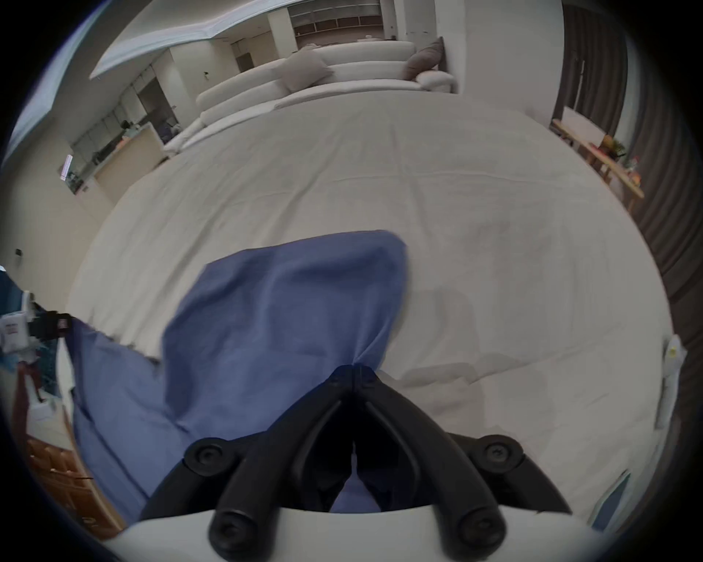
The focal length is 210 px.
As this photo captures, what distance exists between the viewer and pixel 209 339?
185 mm

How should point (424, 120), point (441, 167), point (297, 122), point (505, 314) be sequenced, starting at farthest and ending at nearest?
point (297, 122)
point (424, 120)
point (441, 167)
point (505, 314)

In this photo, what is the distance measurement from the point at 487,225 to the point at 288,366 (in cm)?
21.1

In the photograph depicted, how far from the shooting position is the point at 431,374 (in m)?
0.111

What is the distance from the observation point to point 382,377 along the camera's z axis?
0.375 feet

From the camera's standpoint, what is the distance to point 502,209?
162 mm

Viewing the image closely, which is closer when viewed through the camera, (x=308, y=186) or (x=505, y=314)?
(x=505, y=314)

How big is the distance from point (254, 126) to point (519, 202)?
640 mm

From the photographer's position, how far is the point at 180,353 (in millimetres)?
178

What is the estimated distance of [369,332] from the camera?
150mm

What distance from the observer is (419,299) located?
135 mm

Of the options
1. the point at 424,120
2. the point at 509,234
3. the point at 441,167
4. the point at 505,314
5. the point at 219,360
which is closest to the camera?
the point at 505,314

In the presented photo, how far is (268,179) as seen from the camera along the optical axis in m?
0.239

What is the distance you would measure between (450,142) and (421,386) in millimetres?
310

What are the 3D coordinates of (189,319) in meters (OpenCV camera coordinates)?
(-0.149, 0.035, 0.153)

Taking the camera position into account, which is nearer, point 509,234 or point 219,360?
point 509,234

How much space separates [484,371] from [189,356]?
0.909 ft

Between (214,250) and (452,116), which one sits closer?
(214,250)

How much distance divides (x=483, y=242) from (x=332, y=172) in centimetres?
17.8

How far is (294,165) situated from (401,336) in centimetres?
25.0

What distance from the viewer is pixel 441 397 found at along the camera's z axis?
104 mm

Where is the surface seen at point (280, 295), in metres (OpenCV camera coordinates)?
(-0.061, 0.013, 0.175)

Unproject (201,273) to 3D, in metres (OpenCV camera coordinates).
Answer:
(-0.150, -0.008, 0.176)
